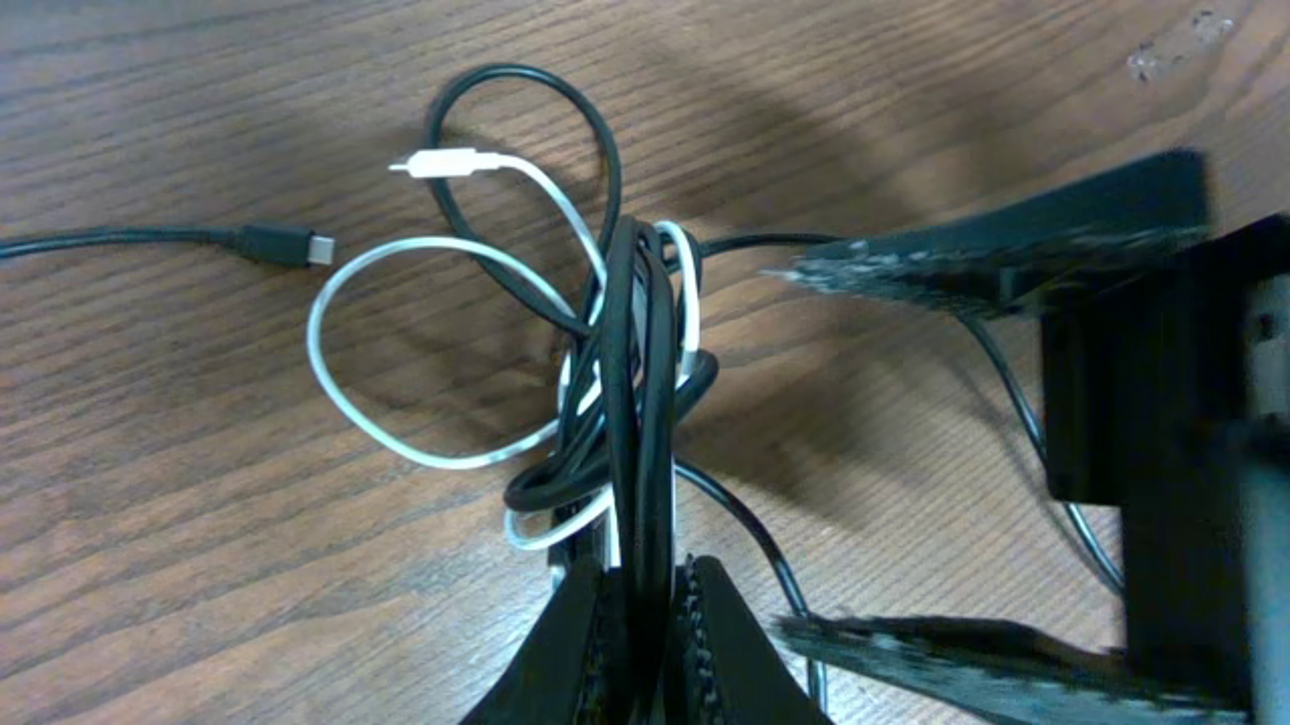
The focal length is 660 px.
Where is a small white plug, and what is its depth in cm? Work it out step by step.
Location: (436, 162)
Edge pixels: (396, 164), (498, 164)
Size in the image = 498 - 396 = 102 px
Physical size ~ 3.4 cm
Depth = focal length * physical size / size in the image = 660 * 3.4 / 102 = 22.0 cm
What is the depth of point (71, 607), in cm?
17.7
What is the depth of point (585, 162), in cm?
23.7
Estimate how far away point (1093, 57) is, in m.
0.310
